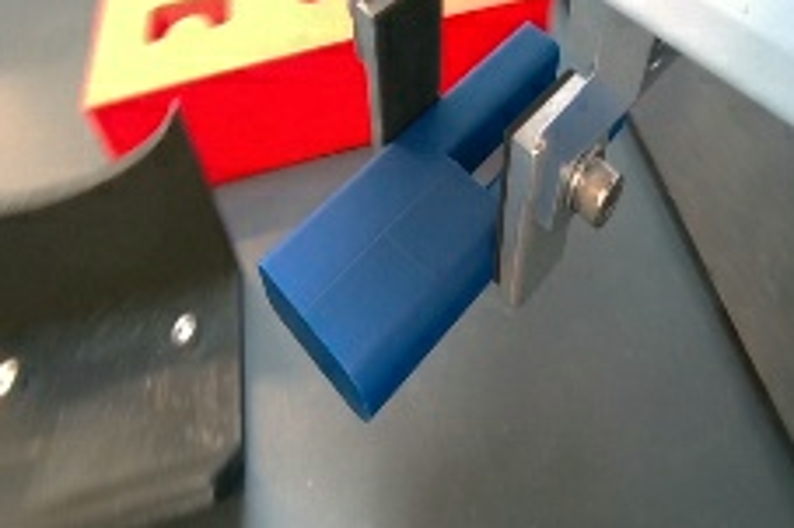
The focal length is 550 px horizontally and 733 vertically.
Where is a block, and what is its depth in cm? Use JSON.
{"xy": [383, 267], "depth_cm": 12.5}
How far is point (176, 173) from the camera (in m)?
0.217
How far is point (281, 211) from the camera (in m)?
0.281
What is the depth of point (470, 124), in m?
0.147
